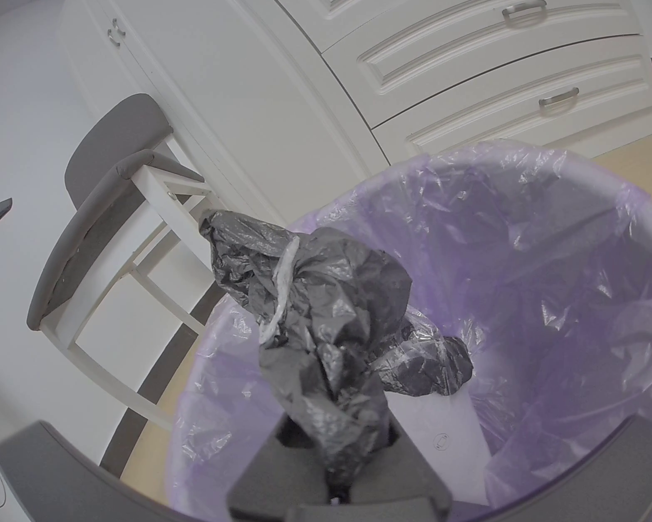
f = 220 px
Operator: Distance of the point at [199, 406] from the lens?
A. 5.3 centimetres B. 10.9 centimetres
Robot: B
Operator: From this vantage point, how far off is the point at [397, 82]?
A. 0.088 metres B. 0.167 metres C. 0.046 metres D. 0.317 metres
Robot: D
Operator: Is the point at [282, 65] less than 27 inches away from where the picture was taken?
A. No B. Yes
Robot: B
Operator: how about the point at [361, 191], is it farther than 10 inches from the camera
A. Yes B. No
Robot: B
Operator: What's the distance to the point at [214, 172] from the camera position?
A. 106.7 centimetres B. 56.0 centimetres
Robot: B
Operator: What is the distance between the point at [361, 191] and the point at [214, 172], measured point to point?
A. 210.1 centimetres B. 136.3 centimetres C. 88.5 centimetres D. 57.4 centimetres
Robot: D
